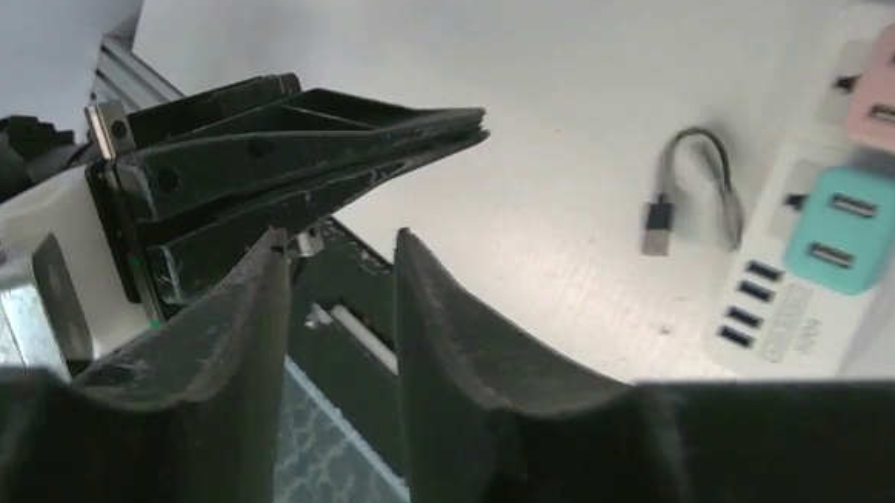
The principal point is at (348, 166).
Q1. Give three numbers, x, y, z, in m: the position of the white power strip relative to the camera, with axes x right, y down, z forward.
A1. [0.178, 0.064, 0.268]

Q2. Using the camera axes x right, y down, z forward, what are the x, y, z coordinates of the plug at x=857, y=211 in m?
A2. [0.166, 0.015, 0.215]

